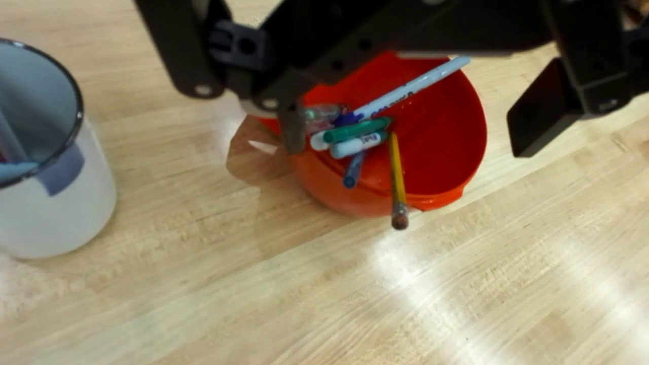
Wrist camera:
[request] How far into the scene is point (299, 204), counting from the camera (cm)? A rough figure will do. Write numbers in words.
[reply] twenty-nine centimetres
